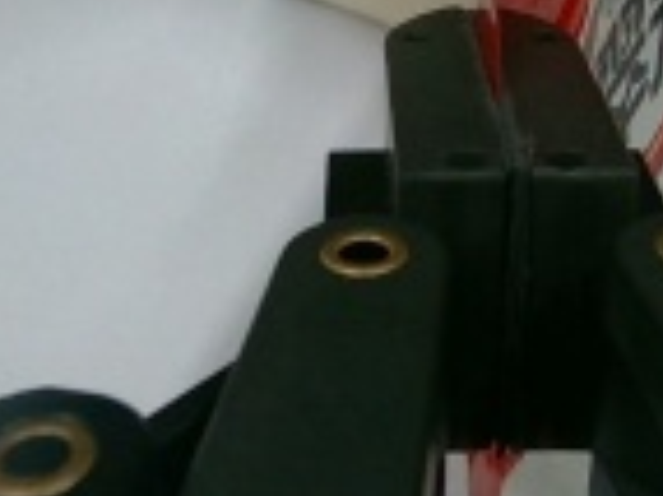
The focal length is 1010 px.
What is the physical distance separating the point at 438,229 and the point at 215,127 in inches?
10.33

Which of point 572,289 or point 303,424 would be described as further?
point 572,289

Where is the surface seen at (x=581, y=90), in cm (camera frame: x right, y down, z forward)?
(2.6, -1.6, 10.1)

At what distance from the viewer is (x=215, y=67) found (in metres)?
0.357

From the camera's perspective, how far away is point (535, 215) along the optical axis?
8.6 cm

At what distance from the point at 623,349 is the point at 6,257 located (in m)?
0.282

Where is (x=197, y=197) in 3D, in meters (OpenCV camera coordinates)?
(-0.043, -0.017, 0.331)

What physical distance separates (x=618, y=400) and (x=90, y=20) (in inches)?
12.85

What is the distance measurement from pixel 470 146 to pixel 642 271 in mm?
23

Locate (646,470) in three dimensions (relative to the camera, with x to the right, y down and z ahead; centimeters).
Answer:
(2.5, 1.8, 8.1)

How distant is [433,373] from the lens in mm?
68

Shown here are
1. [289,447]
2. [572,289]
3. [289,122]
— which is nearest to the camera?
[289,447]

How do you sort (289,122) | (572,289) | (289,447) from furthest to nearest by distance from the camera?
(289,122), (572,289), (289,447)

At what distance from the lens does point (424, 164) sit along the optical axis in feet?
0.292

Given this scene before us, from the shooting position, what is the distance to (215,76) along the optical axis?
0.355 m

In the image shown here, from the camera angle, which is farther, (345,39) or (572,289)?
(345,39)

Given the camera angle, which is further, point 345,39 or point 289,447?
point 345,39

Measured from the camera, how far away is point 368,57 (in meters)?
0.350

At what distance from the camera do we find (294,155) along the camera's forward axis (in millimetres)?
334

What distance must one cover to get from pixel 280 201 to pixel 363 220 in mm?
243

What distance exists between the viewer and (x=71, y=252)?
32.7cm

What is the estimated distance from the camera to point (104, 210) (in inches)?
13.11

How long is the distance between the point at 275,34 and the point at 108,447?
308 mm
